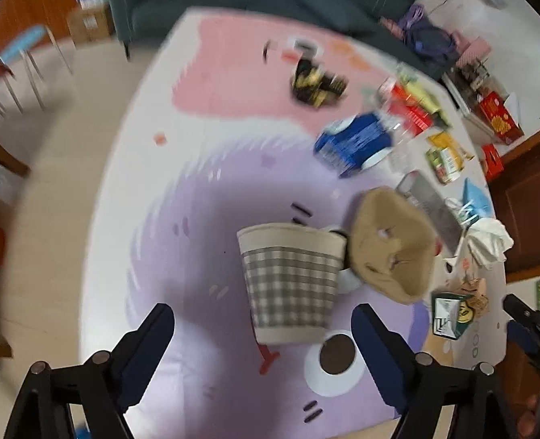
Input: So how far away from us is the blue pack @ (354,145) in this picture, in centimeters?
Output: From the lens, the blue pack @ (354,145) is about 24.6 cm away.
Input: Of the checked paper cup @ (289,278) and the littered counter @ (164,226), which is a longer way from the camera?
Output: Of the checked paper cup @ (289,278) and the littered counter @ (164,226), the more remote from the camera is the littered counter.
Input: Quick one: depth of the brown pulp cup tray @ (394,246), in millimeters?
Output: Seen from the camera, the brown pulp cup tray @ (394,246) lies at a depth of 253 mm.
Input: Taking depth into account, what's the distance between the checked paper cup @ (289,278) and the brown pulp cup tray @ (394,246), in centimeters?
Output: The direct distance between the checked paper cup @ (289,278) and the brown pulp cup tray @ (394,246) works out to 14.9 cm.
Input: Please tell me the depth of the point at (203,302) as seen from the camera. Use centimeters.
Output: Measured from the camera, the point at (203,302) is 19.4 cm away.
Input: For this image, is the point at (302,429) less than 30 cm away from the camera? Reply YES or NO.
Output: YES
